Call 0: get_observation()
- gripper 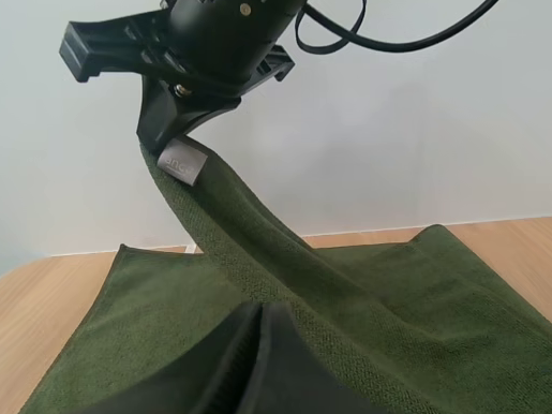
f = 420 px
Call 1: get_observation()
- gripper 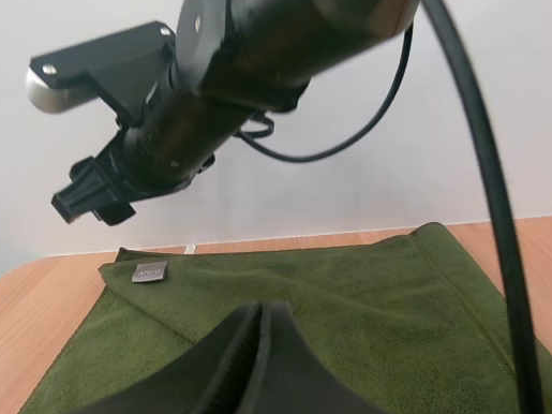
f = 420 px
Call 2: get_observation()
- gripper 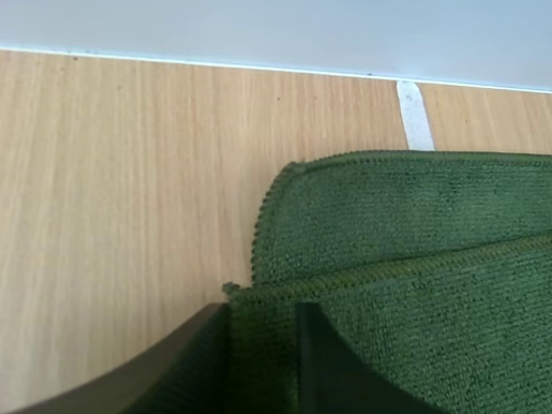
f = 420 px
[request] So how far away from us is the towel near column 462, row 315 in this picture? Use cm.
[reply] 13.7 centimeters.
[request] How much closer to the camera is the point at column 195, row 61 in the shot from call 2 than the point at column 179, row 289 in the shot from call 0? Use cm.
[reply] 27.0 centimeters.
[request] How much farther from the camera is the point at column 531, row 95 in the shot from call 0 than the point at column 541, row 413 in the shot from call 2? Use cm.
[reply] 28.4 centimeters.
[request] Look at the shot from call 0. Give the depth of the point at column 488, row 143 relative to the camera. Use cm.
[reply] 44.1 centimeters.
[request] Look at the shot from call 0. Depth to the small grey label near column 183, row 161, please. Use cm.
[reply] 29.0 centimeters.
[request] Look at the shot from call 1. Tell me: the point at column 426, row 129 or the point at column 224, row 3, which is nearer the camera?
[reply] The point at column 224, row 3.
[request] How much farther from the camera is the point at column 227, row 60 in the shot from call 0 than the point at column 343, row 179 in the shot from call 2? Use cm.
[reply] 9.4 centimeters.
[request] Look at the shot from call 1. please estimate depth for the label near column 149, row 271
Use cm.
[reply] 44.2 centimeters.
